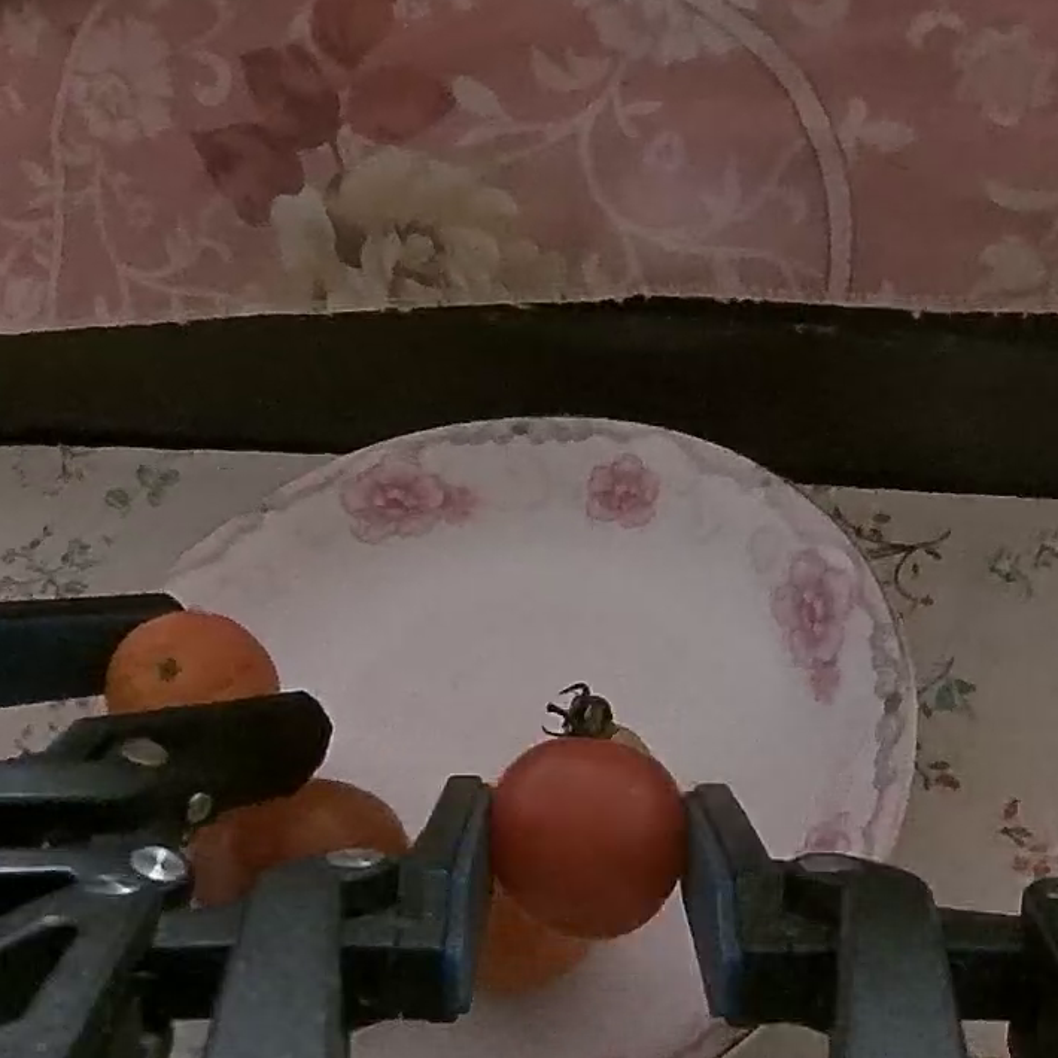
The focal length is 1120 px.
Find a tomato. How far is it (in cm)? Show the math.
Position in the image: (589, 817)
Opposite edges: (587, 738), (587, 938)
Size in the image = 938 − 738 = 200 px
True size ≈ 2.6 cm
Distance = focal length × true size ÷ size in the image = 1120 × 2.6 ÷ 200 = 14.6 cm
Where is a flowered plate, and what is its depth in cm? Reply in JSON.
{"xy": [432, 581], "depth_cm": 27.5}
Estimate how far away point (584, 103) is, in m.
0.250
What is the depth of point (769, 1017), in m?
0.098
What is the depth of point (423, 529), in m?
0.280
